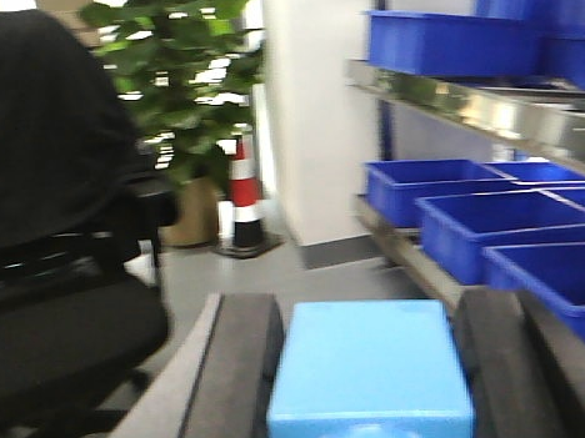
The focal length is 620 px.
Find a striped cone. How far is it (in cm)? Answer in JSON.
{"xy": [253, 240], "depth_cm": 269.5}
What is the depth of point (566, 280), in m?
1.56
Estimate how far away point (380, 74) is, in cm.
190.9
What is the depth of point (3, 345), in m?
1.33
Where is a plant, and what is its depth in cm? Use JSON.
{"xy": [185, 71], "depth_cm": 258.6}
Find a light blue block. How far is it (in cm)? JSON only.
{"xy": [371, 408], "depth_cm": 8.5}
